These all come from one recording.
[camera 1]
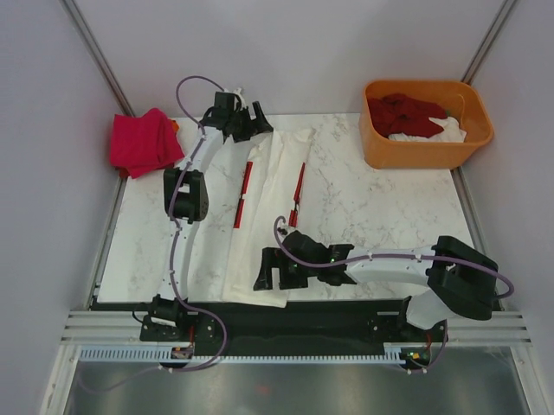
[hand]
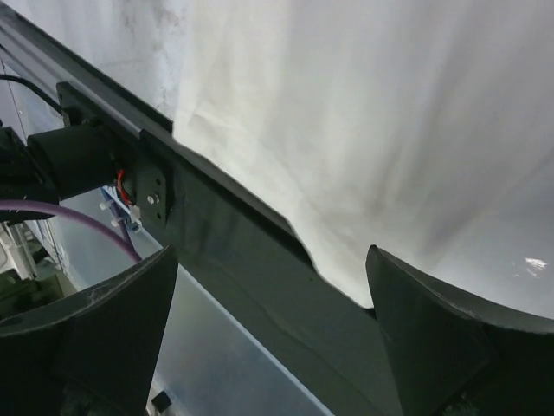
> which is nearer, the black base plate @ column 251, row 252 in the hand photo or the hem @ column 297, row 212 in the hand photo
the hem
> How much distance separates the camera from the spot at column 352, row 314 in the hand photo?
approximately 20.9 cm
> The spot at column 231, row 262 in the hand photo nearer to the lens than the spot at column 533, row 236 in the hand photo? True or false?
false
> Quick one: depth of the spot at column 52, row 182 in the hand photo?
approximately 27.7 cm
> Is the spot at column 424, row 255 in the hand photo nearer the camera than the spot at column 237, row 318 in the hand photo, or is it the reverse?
the spot at column 424, row 255 in the hand photo
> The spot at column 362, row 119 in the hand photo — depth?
approximately 15.7 cm
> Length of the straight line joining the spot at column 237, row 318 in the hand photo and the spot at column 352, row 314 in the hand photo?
approximately 13.1 cm
